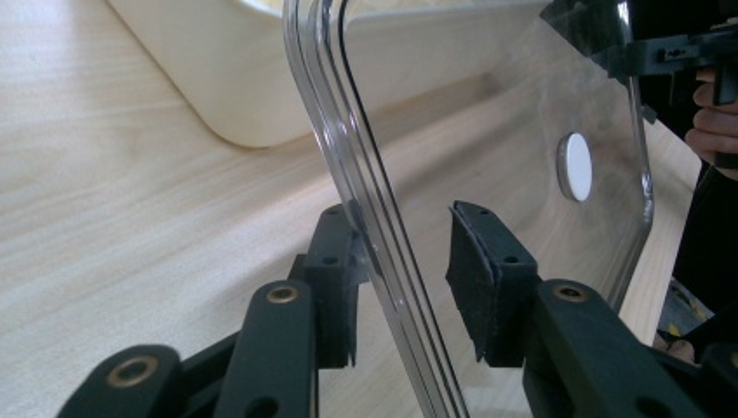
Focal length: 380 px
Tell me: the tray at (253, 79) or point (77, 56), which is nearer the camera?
The tray at (253, 79)
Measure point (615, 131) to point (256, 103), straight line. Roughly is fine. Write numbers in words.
Twenty-seven centimetres
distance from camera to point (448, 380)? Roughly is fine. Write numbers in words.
Nine centimetres
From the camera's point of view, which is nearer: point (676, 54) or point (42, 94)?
Point (42, 94)
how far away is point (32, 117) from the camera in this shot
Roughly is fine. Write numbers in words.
Fifteen centimetres
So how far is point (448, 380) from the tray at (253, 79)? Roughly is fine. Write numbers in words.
Thirteen centimetres
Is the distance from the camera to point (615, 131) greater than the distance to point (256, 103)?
Yes
